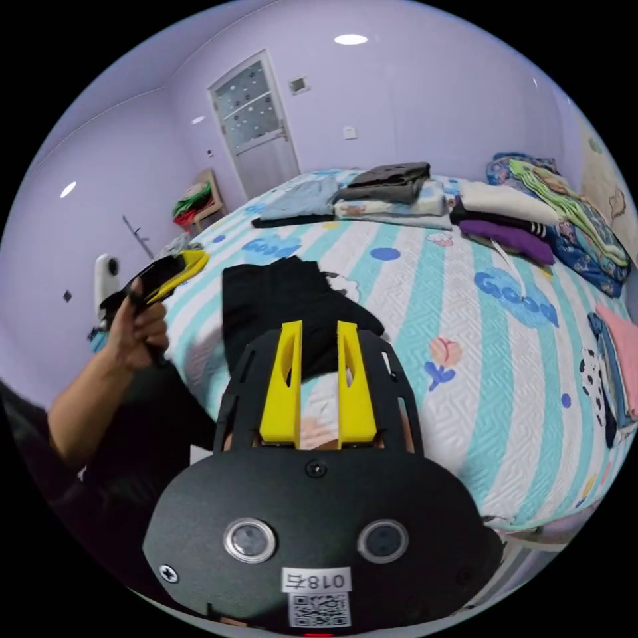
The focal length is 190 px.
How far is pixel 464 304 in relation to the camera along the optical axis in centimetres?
27.8

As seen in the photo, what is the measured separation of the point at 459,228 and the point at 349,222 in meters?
0.348

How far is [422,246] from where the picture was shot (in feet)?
1.325

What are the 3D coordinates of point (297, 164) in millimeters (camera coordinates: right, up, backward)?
(-205, 1417, -1287)

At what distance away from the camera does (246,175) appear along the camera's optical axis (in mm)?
1546

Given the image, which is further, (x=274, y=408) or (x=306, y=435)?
(x=306, y=435)

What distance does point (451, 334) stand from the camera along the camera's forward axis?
0.249 metres

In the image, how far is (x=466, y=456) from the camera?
14.4cm

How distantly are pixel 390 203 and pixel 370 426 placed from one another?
0.587 metres

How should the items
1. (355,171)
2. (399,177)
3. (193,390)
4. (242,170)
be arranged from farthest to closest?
(242,170) > (355,171) > (399,177) > (193,390)

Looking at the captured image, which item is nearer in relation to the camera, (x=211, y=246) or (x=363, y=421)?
(x=363, y=421)

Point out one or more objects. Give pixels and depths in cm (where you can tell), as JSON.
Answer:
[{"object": "door", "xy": [256, 126]}, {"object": "bright blanket", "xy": [571, 212]}, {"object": "shorts", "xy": [286, 299], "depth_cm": 33.3}]

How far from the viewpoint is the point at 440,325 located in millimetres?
265

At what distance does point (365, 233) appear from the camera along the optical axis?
1.598 ft

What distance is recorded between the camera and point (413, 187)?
41.1cm

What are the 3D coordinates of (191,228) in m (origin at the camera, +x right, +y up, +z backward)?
(-1.557, 1.153, -1.754)

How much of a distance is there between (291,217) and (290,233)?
3.65 inches

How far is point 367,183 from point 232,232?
0.565 m
